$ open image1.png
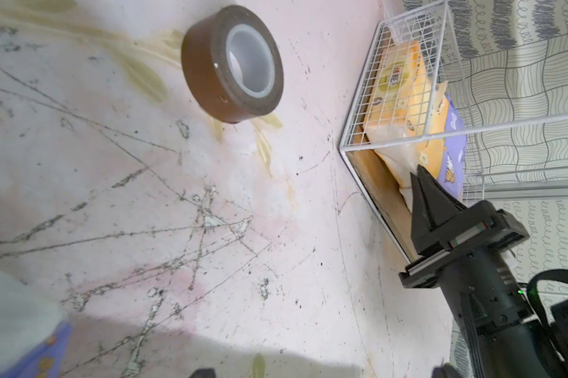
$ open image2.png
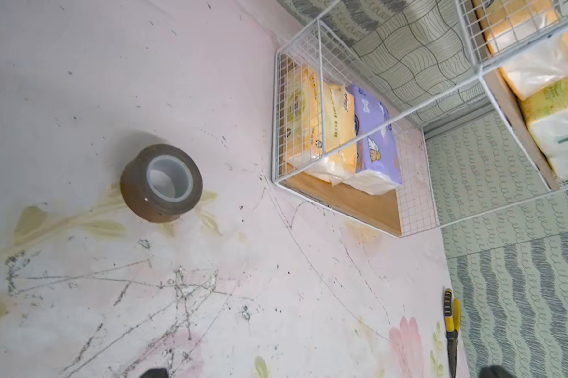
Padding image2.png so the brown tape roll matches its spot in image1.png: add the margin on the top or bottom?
bottom
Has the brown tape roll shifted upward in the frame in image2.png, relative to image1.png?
no
